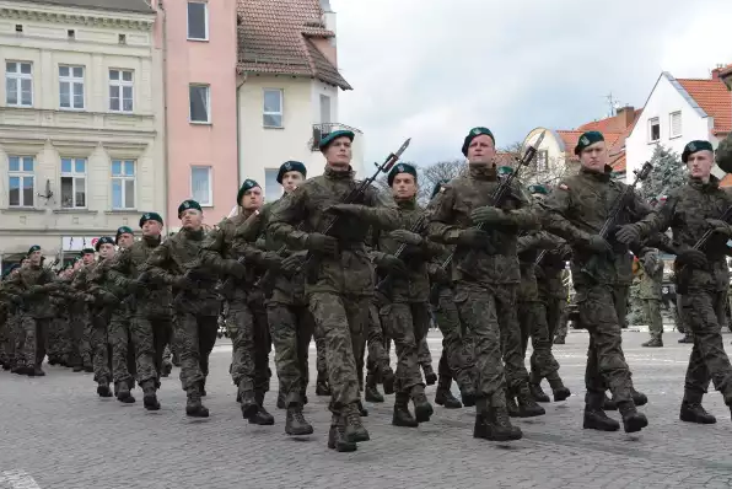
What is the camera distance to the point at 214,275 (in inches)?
451

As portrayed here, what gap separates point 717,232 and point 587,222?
111 centimetres

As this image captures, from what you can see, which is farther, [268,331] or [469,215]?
[268,331]

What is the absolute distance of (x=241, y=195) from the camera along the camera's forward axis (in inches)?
443

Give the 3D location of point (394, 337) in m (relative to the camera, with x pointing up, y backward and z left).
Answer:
(-0.84, -10.42, -0.26)

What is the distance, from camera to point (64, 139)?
135ft

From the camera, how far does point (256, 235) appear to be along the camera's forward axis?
34.6ft

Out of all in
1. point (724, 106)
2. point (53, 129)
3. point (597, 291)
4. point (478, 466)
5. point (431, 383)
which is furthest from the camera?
point (724, 106)

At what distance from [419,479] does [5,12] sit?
36.4 m

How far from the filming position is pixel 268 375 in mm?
11142

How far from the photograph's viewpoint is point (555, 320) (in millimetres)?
12194

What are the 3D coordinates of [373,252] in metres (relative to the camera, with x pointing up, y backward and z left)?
(-0.08, -10.78, -0.08)

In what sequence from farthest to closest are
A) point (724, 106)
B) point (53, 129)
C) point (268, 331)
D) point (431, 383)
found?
point (724, 106) → point (53, 129) → point (431, 383) → point (268, 331)

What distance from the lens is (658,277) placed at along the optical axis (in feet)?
75.0

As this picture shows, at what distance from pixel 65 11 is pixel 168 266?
102 feet

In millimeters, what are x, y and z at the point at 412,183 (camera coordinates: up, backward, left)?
(614, -11562, -465)

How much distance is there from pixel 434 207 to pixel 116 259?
216 inches

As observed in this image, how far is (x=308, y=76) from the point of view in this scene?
146ft

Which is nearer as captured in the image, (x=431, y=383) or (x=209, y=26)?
(x=431, y=383)

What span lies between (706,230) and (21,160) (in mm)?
34900

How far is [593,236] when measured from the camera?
883 centimetres

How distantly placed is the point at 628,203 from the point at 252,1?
132ft

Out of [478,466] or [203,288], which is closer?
[478,466]
